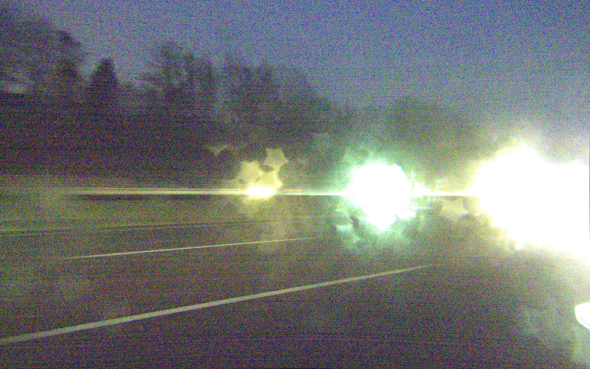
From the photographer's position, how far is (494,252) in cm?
707

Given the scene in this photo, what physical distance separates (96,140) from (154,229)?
32.2 meters

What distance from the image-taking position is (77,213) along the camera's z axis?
1042 cm

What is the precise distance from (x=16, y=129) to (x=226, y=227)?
32.4 metres

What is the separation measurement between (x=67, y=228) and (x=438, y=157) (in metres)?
54.9

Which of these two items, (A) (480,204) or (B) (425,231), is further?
(A) (480,204)

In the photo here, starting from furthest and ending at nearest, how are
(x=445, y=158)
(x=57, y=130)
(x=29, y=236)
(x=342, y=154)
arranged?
(x=342, y=154) > (x=445, y=158) > (x=57, y=130) > (x=29, y=236)

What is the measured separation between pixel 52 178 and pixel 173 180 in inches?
462

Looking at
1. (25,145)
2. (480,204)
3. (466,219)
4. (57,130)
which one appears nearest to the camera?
(466,219)

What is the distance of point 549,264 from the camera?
608cm

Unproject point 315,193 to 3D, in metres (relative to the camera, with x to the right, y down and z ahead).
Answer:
(1.05, 0.40, 17.66)

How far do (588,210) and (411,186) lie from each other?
1833cm

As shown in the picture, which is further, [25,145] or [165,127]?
[165,127]

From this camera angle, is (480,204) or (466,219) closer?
(466,219)

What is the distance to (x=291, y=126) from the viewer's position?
175 ft

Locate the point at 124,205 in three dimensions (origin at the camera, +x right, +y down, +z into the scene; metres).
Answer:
(-6.35, 0.67, 11.14)

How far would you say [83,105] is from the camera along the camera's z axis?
40304mm

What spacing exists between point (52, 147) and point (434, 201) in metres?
37.0

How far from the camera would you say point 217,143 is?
149ft

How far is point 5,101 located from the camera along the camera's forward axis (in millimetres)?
34225

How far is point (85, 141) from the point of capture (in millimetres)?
33814

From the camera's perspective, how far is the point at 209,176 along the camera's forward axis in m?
39.8

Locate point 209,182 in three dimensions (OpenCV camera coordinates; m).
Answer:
(-11.59, -0.52, 39.88)
